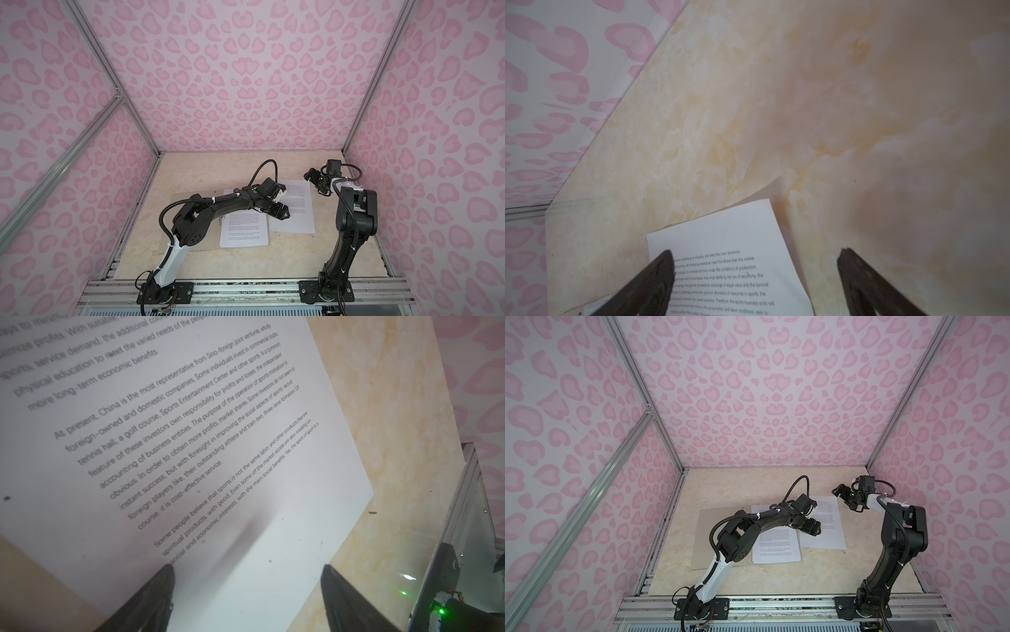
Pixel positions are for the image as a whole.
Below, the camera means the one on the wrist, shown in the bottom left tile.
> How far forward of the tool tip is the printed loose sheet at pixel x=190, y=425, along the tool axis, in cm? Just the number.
4.1
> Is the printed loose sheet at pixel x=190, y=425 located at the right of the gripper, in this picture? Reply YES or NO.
NO.
